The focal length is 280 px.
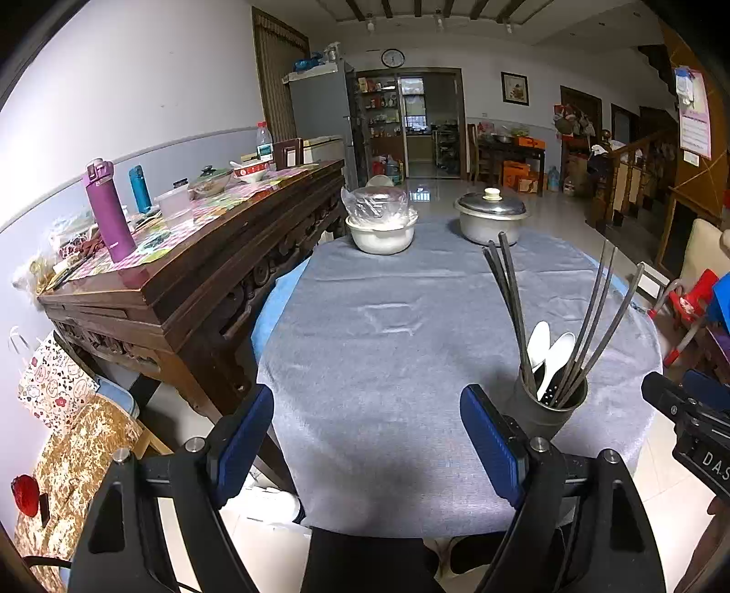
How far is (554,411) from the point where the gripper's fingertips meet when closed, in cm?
19.4

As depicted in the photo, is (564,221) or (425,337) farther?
(564,221)

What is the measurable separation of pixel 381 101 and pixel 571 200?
353.8 cm

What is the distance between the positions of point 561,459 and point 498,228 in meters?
0.69

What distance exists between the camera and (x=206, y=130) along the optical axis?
1.38 metres

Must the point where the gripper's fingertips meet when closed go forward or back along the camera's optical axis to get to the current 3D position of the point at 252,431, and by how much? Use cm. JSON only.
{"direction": "back", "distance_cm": 4.5}

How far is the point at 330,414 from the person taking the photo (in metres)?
0.34

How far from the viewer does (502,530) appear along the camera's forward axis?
8.28 inches

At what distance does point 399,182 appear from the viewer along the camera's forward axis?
4.13 m

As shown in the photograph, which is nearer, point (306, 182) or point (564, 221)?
point (306, 182)

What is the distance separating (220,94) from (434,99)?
12.593 ft

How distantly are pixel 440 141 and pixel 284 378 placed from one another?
521.0cm

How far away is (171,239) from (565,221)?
3544mm

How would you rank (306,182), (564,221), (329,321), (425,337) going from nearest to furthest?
(425,337)
(329,321)
(306,182)
(564,221)

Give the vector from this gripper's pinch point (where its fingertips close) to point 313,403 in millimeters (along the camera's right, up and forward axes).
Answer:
(-69, -87, 231)

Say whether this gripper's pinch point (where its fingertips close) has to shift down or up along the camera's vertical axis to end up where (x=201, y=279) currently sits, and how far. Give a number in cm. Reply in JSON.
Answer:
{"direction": "up", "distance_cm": 8.7}

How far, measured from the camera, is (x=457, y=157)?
4.31 metres

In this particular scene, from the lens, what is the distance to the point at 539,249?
0.66 meters

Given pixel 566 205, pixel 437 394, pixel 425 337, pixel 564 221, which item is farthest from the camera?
pixel 566 205

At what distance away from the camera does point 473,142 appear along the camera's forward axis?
3742 mm

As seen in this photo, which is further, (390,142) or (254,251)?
(390,142)

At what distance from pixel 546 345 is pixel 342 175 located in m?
1.05

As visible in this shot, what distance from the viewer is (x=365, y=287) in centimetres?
57.8

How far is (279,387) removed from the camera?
0.39 m

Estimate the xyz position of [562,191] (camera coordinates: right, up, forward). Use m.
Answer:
(3.467, 2.136, 3.662)

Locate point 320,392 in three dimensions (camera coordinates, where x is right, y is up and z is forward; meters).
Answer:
(-0.060, -0.110, 0.376)

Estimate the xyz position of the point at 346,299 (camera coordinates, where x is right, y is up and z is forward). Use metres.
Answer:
(-0.034, 0.026, 0.549)
